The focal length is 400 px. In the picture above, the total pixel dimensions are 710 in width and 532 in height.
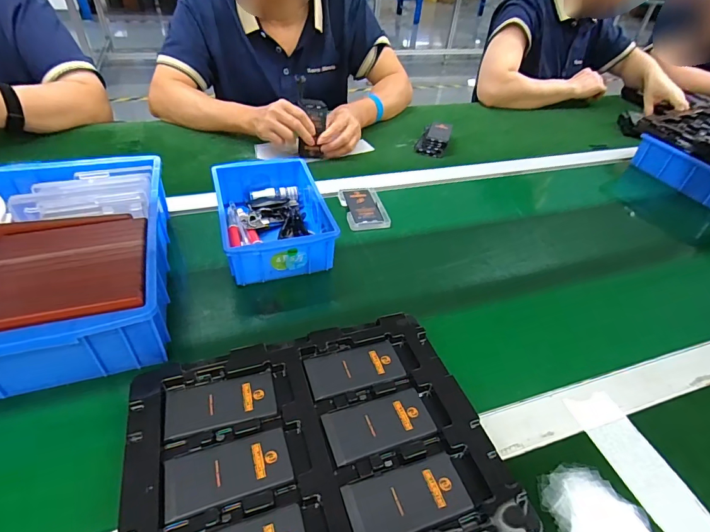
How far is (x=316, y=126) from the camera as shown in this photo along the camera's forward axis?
0.72 metres

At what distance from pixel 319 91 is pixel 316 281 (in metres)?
0.65

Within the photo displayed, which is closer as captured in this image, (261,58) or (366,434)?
(366,434)

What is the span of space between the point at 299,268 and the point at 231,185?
0.654 feet

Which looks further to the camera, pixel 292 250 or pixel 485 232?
pixel 485 232

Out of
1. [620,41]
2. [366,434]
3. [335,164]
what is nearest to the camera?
[366,434]

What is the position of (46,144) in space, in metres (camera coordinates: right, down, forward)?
(-0.565, -0.222, 0.729)

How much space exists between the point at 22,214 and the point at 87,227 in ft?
0.32

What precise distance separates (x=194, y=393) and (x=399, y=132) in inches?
28.26

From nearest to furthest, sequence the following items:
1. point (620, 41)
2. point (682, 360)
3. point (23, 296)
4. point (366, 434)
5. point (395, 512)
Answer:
point (395, 512) → point (366, 434) → point (23, 296) → point (682, 360) → point (620, 41)

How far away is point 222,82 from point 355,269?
2.095ft

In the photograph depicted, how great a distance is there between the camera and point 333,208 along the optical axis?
2.109ft

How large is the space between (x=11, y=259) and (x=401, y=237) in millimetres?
461

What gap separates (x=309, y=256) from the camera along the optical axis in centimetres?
49.2

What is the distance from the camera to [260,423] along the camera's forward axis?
33.1cm

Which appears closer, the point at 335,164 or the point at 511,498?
the point at 511,498

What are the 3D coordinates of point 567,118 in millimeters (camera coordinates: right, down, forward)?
(574, -400, 1079)

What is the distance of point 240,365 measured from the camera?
1.215ft

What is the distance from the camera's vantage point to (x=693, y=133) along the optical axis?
0.82 metres

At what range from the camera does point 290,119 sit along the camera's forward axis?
0.70 m

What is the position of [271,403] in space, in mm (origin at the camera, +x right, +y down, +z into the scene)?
(-73, 119, 347)

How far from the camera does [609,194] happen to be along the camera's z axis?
97.5 cm

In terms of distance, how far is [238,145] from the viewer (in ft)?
2.51
